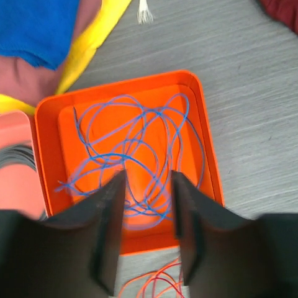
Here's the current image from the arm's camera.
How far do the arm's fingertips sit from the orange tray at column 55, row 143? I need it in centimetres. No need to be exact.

The gap is 19 centimetres.

